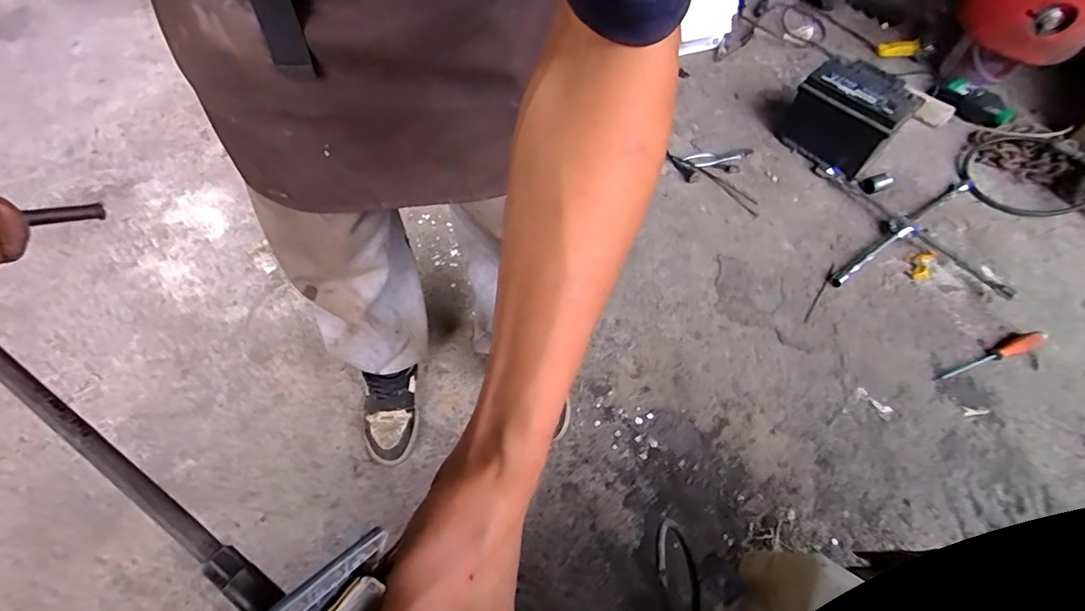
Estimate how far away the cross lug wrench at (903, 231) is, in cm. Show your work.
Edge pixels: (828, 281), (1016, 292)
Real size across the view ≈ 44.6 cm
Size in the image = √((1016 − 828)² + (292 − 281)²) = 188 px
Focal length ≈ 480 px
Depth = focal length × real size ÷ size in the image = 480 × 44.6 ÷ 188 = 113.9 cm
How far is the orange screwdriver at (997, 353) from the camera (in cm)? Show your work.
Edge pixels: (937, 375), (1047, 339)
Real size across the view ≈ 23.1 cm
Size in the image = √((1047 − 937)² + (375 − 339)²) = 116 px
Depth = focal length × real size ÷ size in the image = 480 × 23.1 ÷ 116 = 95.6 cm
